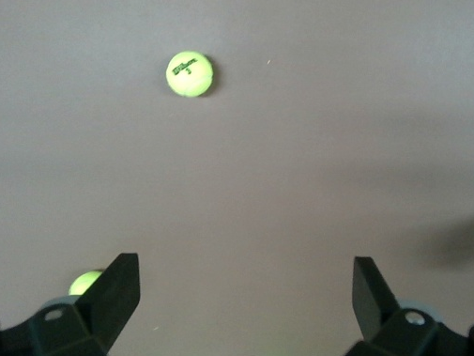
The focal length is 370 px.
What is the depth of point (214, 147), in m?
0.614
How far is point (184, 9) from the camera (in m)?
0.577
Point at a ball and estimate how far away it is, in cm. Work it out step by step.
Location: (190, 69)
Edge pixels: (166, 73), (212, 73)
Size in the image = 212 - 166 = 46 px
Actual size ≈ 6.8 cm
Distance from the camera = focal length × actual size / size in the image = 370 × 6.8 / 46 = 54.7 cm
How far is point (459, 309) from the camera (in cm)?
64.8
